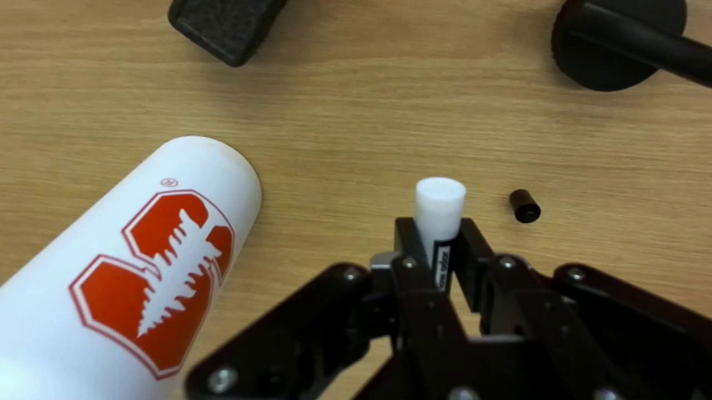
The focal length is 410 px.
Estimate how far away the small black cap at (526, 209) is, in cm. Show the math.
Actual size ≈ 2.7 cm
Edges: (518, 189), (531, 222)
Size in pixels = √((531 − 518)² + (222 − 189)²) = 35 px
Distance = focal length × actual size / size in pixels = 410 × 2.7 / 35 = 31.6 cm
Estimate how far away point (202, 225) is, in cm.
23.2
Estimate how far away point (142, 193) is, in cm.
22.8
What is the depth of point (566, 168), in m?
0.30
